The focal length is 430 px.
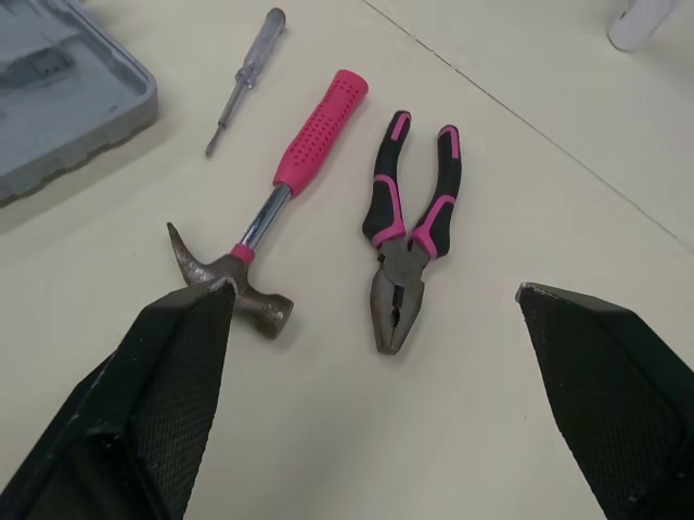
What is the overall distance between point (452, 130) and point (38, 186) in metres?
0.224

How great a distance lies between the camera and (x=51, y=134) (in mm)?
212

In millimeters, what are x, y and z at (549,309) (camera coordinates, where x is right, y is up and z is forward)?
(43, -10, 89)

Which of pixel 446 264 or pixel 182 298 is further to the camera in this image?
pixel 446 264

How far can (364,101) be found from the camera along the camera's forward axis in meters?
0.271

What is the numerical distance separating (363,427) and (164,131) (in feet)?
0.618

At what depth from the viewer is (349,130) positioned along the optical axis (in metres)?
0.259

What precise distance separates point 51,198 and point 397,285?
0.174 metres

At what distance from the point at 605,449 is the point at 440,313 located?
148mm

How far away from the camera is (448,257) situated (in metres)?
0.232

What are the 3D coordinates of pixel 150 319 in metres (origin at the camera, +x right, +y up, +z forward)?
(-0.033, -0.010, 0.071)

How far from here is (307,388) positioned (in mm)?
192

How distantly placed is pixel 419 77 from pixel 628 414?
0.270 meters

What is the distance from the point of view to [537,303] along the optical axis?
0.095m

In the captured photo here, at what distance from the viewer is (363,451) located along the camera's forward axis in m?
0.183

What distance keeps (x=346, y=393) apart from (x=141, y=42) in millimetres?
240

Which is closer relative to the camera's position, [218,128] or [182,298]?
[182,298]

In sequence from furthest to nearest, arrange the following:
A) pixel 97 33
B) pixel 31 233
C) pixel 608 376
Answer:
pixel 97 33, pixel 31 233, pixel 608 376

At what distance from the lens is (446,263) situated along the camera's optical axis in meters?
0.230

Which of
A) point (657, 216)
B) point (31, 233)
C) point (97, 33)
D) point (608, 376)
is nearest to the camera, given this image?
point (608, 376)

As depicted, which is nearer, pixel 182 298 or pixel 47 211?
pixel 182 298

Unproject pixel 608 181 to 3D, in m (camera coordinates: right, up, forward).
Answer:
(0.176, 0.054, 0.281)

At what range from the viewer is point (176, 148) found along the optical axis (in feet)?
0.761
